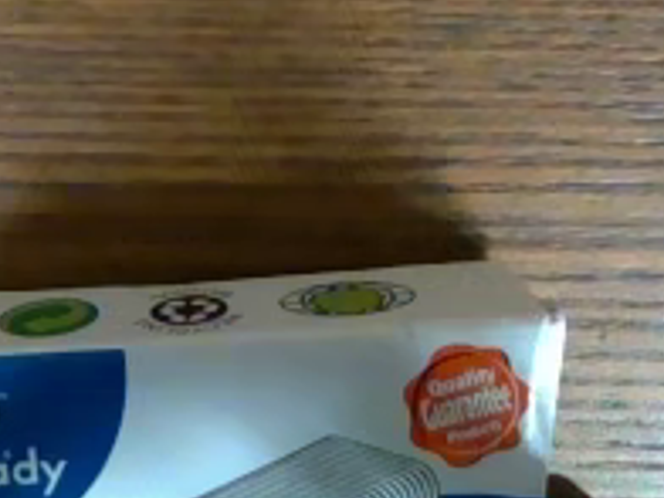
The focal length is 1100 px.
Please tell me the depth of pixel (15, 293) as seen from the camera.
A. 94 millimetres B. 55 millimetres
A. 94 millimetres

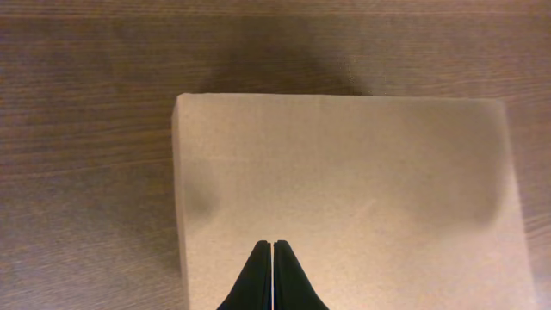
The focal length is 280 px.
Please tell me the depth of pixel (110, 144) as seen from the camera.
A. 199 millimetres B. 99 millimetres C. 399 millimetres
A. 199 millimetres

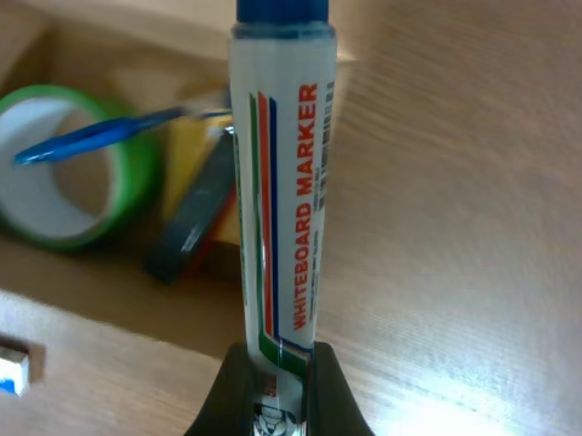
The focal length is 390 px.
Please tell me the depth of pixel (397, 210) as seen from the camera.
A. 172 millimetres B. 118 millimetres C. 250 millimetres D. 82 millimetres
C. 250 millimetres

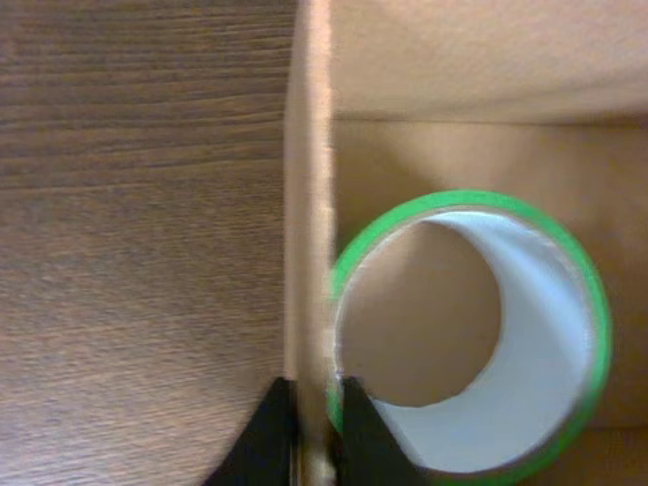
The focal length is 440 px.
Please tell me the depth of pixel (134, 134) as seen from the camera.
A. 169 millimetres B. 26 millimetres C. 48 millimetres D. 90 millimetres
A. 169 millimetres

